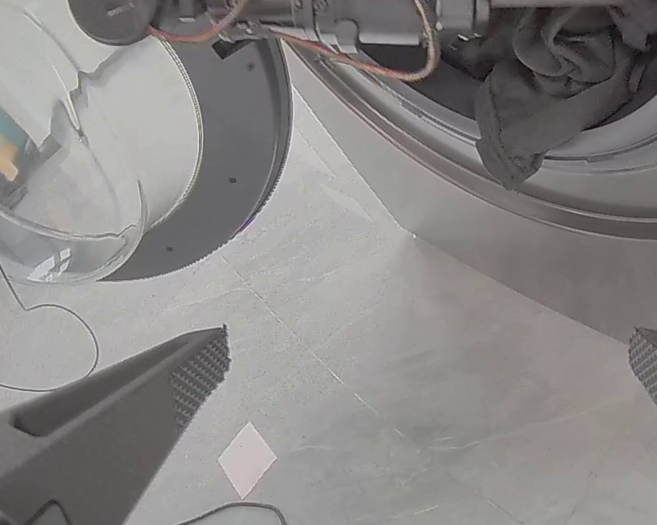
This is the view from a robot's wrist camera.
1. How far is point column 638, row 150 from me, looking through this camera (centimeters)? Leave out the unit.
18
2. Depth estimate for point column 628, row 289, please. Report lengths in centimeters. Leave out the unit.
31
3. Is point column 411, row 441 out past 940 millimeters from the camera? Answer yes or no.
No.
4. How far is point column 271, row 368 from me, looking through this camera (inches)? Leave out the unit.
28
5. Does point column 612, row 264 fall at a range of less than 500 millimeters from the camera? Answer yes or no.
Yes.
